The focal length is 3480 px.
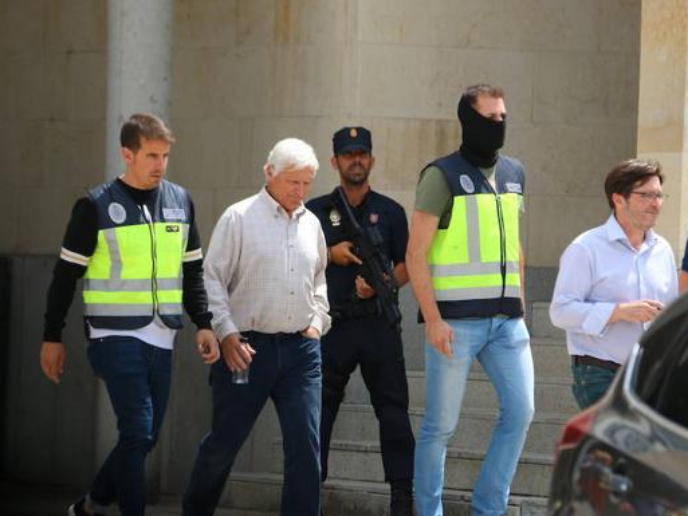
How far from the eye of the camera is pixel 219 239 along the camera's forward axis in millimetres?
15189

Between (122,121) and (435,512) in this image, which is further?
(122,121)

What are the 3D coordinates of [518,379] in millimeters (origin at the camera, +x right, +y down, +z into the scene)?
(761, 533, 15178)

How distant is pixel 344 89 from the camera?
21.5 m

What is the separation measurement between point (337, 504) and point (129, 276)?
10.7 ft

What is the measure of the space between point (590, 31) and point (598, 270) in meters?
7.91

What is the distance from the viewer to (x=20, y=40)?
24.2m

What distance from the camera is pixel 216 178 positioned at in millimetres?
22486

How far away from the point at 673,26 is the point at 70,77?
6.77 meters

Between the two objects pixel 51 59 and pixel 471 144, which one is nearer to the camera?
pixel 471 144

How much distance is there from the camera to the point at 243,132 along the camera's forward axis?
22.3 meters

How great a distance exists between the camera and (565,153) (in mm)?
21857

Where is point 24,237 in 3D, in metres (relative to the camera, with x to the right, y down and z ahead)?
(-2.22, -0.14, 24.18)

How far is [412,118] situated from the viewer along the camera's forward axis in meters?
21.6

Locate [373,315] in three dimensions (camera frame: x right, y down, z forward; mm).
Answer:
(140, 274, 16500)

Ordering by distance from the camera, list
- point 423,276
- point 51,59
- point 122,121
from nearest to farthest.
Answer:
point 423,276, point 122,121, point 51,59

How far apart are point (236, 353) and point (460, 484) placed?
11.3 ft

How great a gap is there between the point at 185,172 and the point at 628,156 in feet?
9.65

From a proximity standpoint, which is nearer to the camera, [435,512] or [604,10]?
[435,512]

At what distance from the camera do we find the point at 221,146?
73.7 feet

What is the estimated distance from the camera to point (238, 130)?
22345 millimetres

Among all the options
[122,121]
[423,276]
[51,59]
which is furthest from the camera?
[51,59]

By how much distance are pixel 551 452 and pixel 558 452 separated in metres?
8.57
